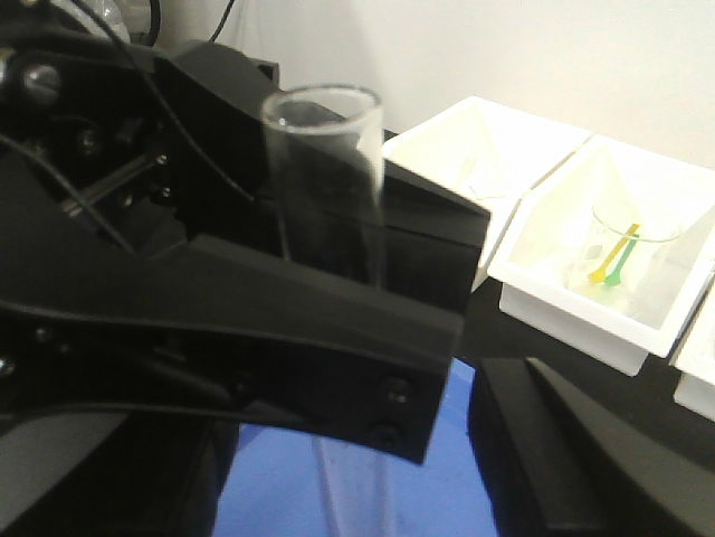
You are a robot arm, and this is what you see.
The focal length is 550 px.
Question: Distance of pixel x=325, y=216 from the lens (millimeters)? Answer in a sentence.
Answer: That's 112 millimetres.

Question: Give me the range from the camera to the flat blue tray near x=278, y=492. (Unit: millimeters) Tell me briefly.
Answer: Around 380 millimetres.

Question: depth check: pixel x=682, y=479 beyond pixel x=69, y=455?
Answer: No.

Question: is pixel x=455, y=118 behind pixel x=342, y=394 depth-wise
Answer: Yes.

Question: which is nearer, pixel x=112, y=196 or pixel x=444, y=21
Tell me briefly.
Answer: Should be pixel x=112, y=196.

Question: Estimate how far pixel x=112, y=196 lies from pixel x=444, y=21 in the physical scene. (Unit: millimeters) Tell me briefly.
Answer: Approximately 686 millimetres.

